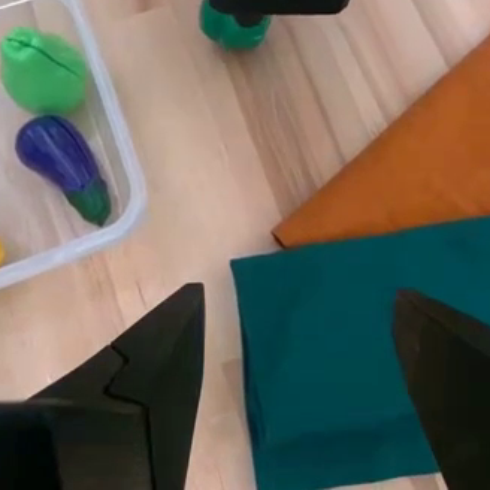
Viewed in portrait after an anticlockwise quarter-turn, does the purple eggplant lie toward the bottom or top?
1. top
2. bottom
2. bottom
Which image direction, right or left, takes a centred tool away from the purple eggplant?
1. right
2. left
1. right
